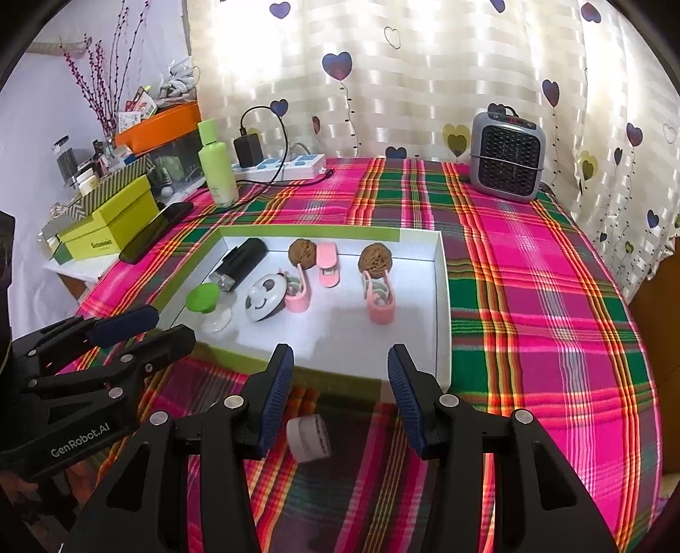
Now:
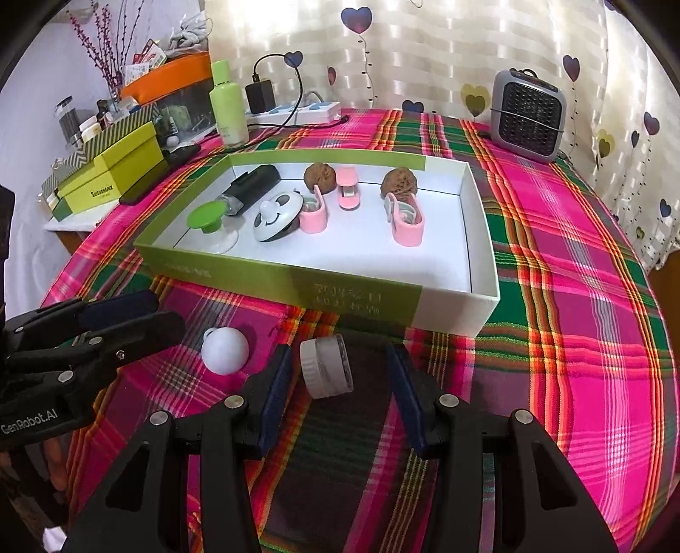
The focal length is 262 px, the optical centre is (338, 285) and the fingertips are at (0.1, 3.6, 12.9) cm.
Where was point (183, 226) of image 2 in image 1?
[182, 302]
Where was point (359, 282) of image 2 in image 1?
[331, 375]
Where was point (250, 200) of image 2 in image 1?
[240, 275]
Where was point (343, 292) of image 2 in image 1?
[320, 380]
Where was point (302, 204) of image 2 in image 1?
[286, 288]
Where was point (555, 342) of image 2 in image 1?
[515, 403]
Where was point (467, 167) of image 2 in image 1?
[439, 236]
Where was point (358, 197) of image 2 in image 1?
[338, 274]
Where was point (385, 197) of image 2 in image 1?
[362, 274]
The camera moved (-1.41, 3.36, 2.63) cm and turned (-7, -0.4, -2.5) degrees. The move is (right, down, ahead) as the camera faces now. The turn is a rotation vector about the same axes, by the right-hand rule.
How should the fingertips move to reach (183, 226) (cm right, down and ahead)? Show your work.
In image 1: (182, 302)
Lens distortion: too large to triangulate
Depth by eye ~ 20.5 cm
Right of the camera ~ -14.1 cm
Down from the camera ~ -5.3 cm
From the fingertips = (right, down, depth) - fingertips = (-14.1, -5.3, 20.5) - (0.1, 3.6, 12.9) = (-14.2, -8.9, 7.6) cm
Between the fingers? no
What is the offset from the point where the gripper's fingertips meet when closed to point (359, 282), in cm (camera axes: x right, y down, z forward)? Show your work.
In image 1: (331, 375)
Lens distortion: too large to triangulate
Depth by eye ~ 11.7 cm
Right of the camera = (x - centre x) * depth / focal length = (359 - 338) * 11.7 / 262 = 0.9 cm
Down from the camera = (y - centre y) * depth / focal length = (282 - 285) * 11.7 / 262 = -0.1 cm
From the fingertips = (right, down, depth) - fingertips = (0.9, -0.1, 11.7) - (0.1, 3.6, 12.9) = (0.8, -3.7, -1.2) cm
Between the fingers? no
